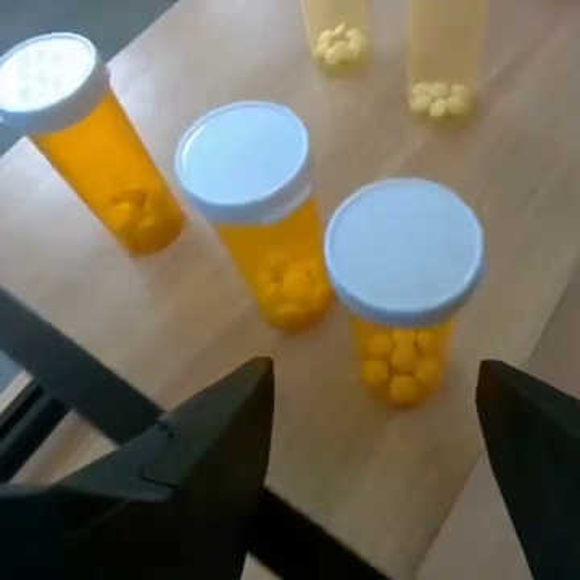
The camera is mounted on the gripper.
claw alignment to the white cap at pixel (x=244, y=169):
2.8 cm to the left, 4.4 cm up.
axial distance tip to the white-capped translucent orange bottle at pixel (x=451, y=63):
7.5 cm.
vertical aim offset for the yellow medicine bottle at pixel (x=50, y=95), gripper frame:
5.8 cm up.
